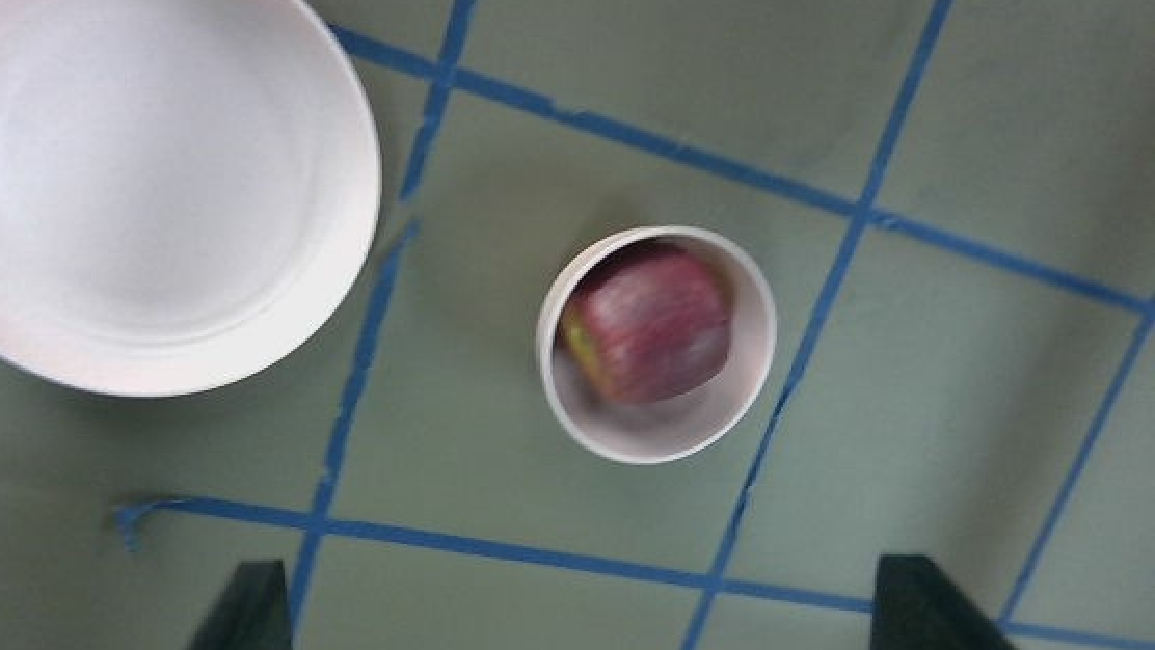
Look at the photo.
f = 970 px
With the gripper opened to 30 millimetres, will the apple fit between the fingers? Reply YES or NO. NO
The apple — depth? 436 millimetres
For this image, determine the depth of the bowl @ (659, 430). 488 millimetres
